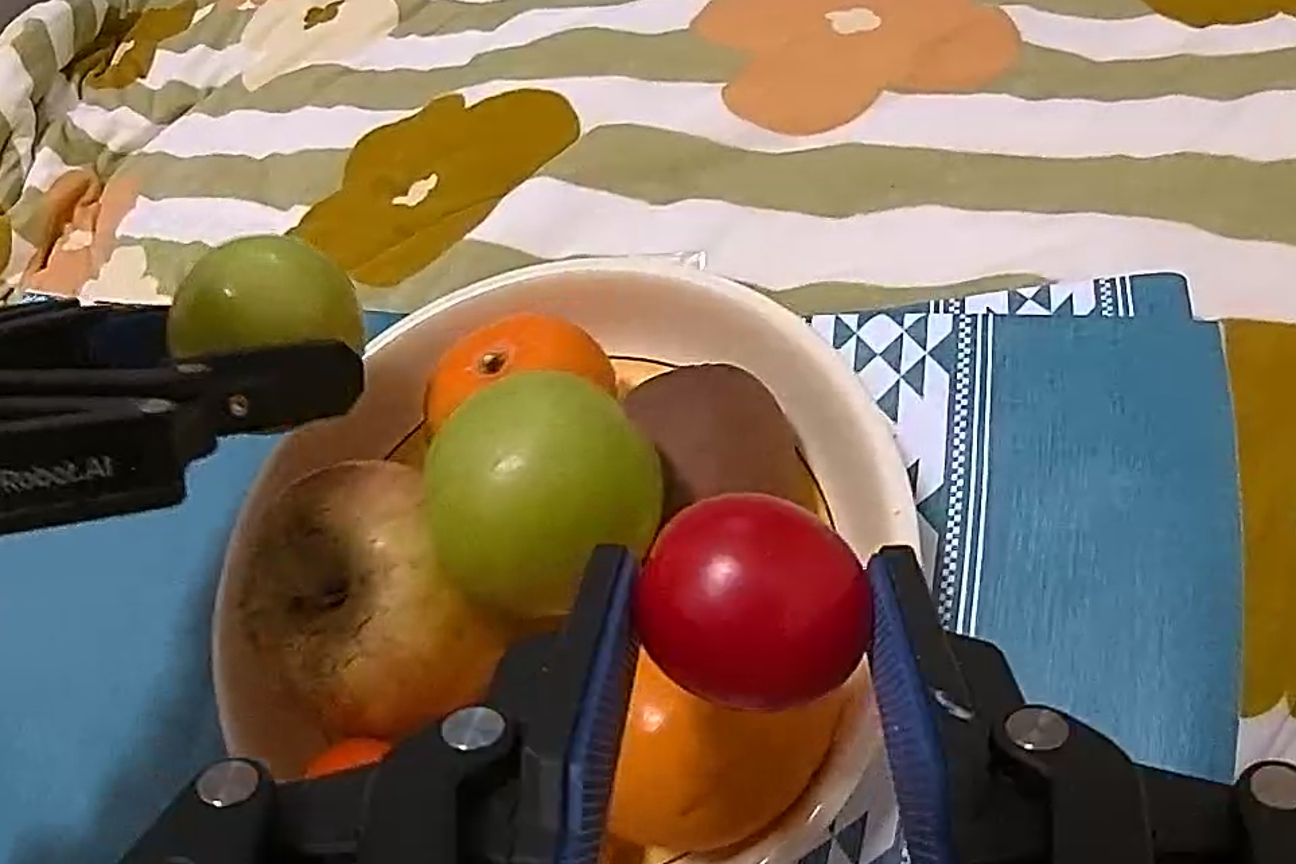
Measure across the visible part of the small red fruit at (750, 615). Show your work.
Physical size ~ 2.9 cm
Edges: (721, 704), (789, 503)
Size in the image = sqrt((789 - 721)**2 + (704 - 503)**2) = 212 px
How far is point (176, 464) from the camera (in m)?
0.120
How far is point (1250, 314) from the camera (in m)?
0.434
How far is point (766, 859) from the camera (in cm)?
14.6
